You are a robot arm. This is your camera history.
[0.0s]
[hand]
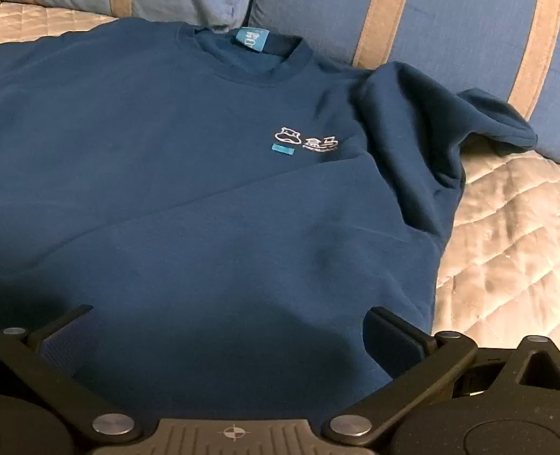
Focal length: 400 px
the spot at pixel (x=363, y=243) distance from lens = 25.9 centimeters
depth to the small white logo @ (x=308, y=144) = 38.2 centimeters
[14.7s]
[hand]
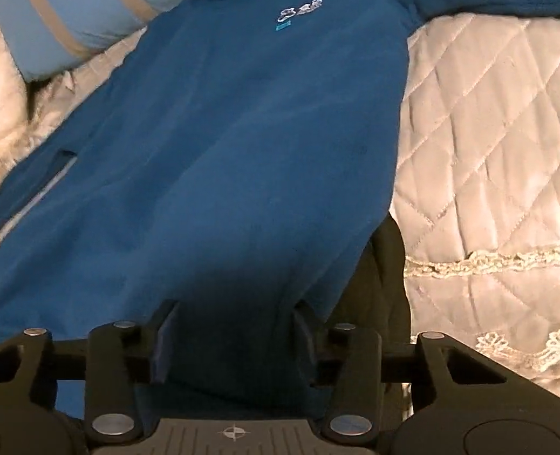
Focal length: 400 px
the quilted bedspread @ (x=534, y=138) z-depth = 22.6 centimeters
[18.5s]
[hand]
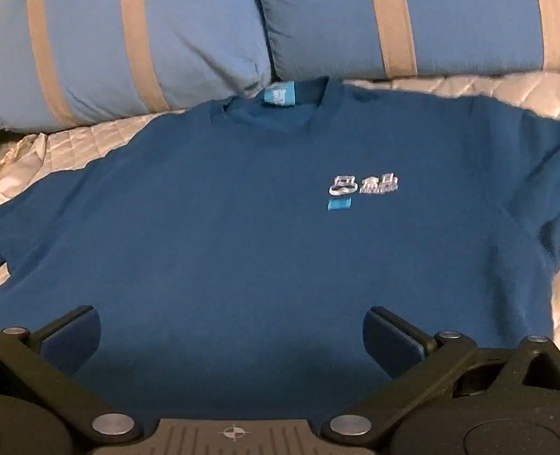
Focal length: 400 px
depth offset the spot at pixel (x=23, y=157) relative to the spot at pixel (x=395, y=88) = 17.7 centimeters
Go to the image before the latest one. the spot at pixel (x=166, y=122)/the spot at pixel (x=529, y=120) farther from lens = the spot at pixel (x=166, y=122)
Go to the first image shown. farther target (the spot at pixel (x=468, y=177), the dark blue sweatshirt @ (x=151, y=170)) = the spot at pixel (x=468, y=177)
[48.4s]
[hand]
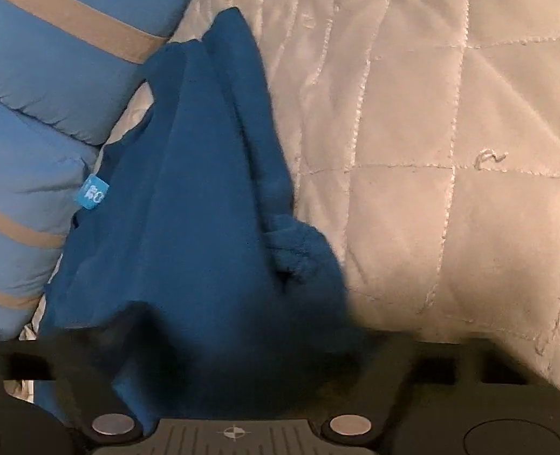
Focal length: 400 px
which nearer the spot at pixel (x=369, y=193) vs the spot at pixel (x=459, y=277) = the spot at pixel (x=459, y=277)
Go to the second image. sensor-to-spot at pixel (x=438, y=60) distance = 29.0 centimeters
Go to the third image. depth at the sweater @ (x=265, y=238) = 31.8 centimeters
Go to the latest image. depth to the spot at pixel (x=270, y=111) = 21.8 centimeters
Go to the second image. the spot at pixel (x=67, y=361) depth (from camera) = 8.2 centimeters
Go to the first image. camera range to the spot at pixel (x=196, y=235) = 24.6 centimeters
